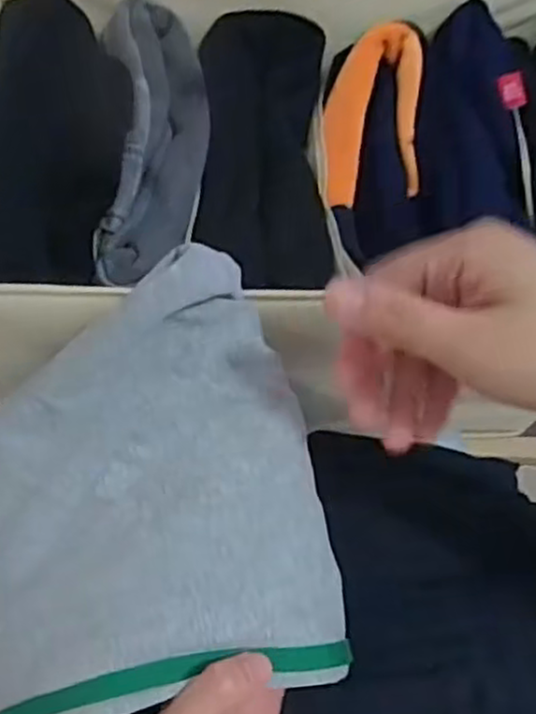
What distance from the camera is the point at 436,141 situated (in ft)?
1.67

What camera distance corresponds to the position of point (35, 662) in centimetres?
29.6

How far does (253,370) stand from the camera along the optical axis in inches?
13.98

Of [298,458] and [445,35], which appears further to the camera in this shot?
[445,35]

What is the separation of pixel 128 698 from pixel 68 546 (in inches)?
3.43

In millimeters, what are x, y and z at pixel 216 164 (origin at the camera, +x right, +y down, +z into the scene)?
(-38, -118, 470)

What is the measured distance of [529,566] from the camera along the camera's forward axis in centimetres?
39.4

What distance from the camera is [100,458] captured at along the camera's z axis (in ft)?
1.14

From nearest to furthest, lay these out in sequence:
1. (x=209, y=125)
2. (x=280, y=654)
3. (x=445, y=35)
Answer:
(x=280, y=654)
(x=209, y=125)
(x=445, y=35)

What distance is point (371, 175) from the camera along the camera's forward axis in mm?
512

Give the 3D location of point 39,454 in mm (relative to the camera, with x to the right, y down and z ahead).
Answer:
(-123, 53, 356)

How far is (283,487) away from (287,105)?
0.28 metres

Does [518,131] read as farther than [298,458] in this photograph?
Yes

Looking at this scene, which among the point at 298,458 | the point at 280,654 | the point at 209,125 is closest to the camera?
the point at 280,654

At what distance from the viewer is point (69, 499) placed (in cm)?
34.4

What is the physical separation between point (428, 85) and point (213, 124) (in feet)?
0.49

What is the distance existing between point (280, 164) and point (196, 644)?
0.31 m

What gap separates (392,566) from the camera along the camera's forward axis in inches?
15.12

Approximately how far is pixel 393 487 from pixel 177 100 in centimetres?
27.8

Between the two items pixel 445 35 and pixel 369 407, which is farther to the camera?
pixel 445 35

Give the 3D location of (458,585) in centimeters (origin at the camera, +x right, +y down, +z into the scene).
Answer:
(9.6, 12.2, 37.7)

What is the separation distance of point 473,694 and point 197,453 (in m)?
0.18

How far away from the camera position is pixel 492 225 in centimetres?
29.3
